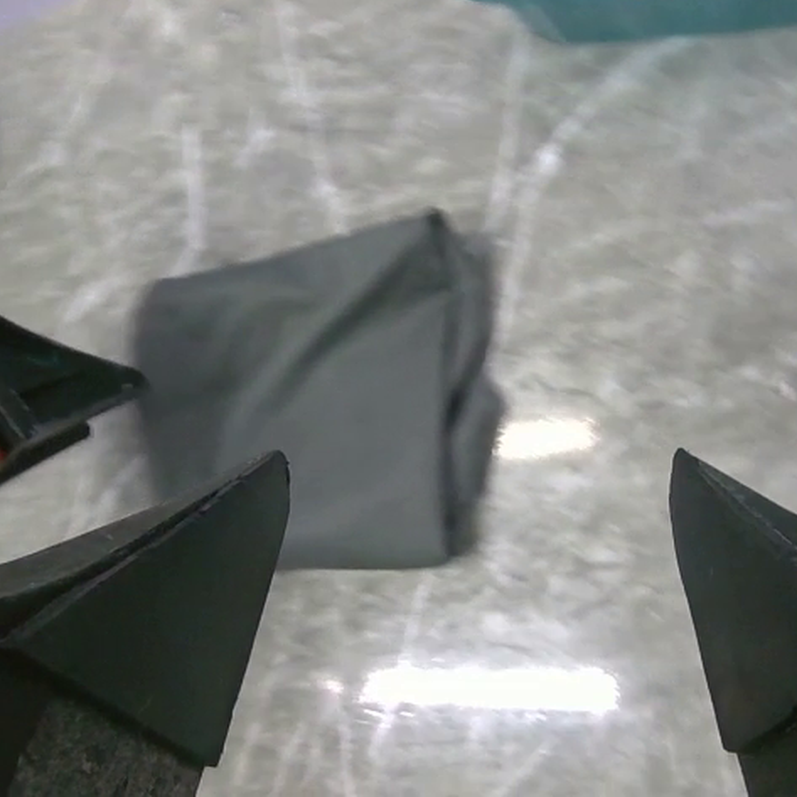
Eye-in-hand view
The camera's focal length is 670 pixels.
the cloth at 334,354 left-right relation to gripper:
left
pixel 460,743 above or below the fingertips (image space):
below
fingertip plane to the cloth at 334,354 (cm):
18.5
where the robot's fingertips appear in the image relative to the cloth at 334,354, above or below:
below
